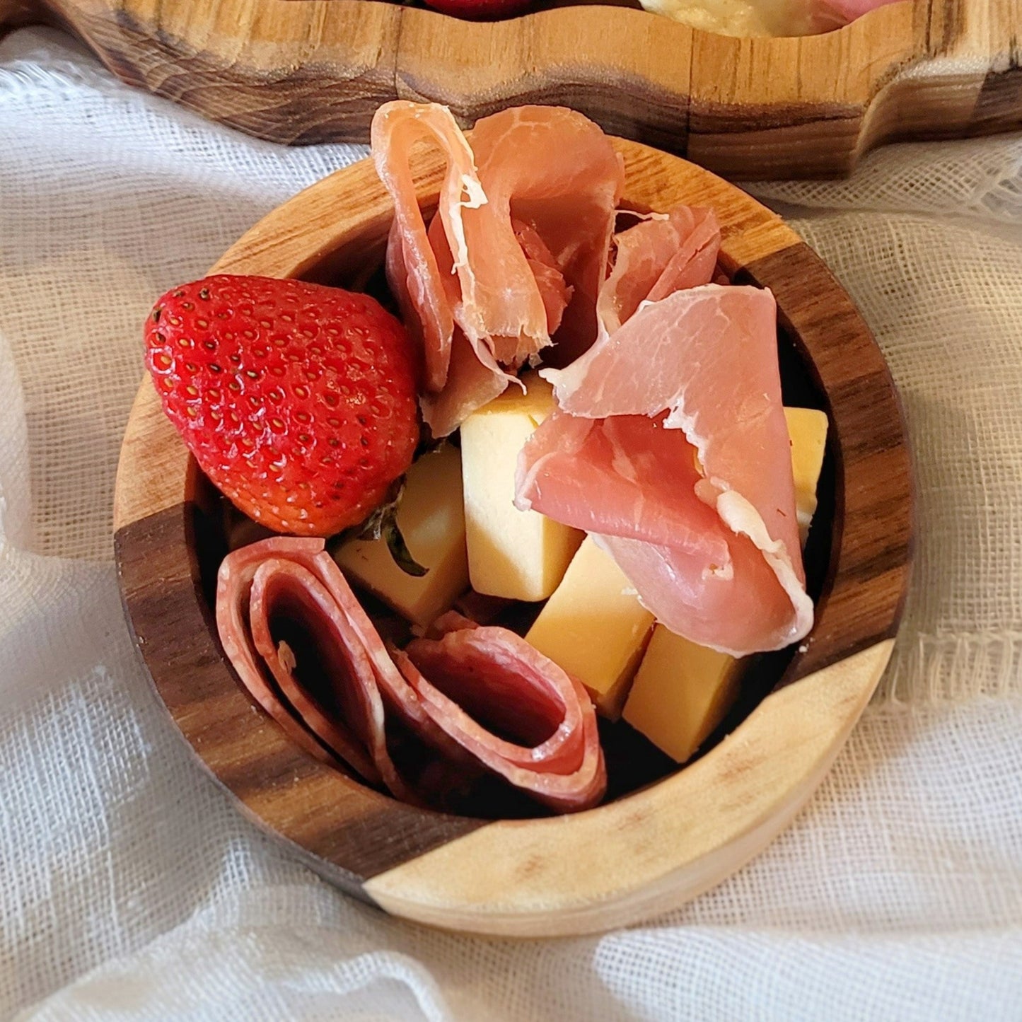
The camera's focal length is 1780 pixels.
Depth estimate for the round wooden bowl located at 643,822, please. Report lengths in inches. 8.7in
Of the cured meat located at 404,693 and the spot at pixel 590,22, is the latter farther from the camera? Yes
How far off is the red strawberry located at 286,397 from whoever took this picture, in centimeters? 23.4cm
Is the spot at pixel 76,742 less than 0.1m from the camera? No
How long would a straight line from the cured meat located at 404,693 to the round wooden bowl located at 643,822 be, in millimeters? 37mm
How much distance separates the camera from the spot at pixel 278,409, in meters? 0.234m
